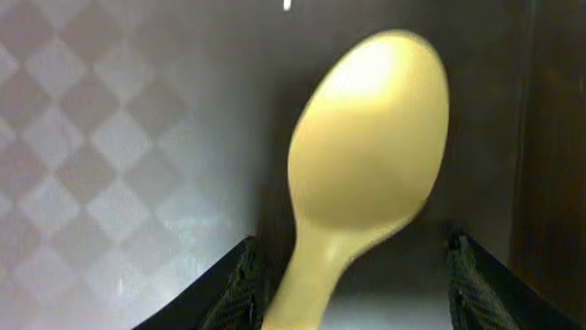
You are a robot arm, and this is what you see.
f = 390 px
[request] Poking the checker-textured brown tray near (87,92) so it moves away from the image's vertical centre line: left or right side?
[reply] right
[request] Sharing only one half of the picture, right or left, which half would mostly show the checker-textured brown tray near (87,92)?
[reply] left
